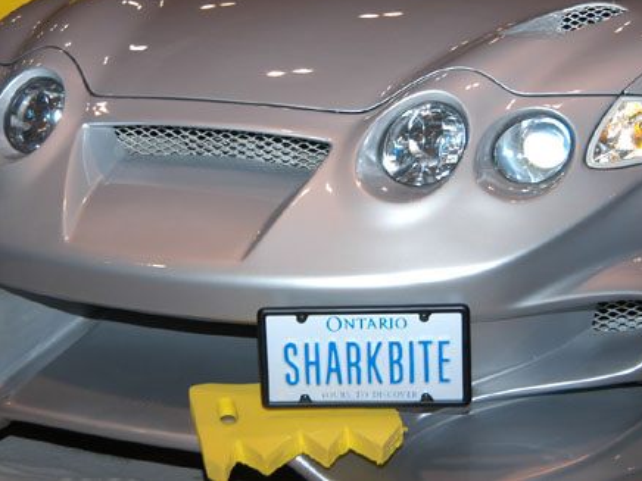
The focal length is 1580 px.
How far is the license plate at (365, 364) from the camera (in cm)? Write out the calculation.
Edge pixels: (259, 360), (471, 356)
Physical size ~ 31.4 cm
Size in pixels = sqrt((471 - 259)**2 + (360 - 356)**2) = 212 px
Depth = focal length * physical size / size in pixels = 1580 * 31.4 / 212 = 234.0 cm
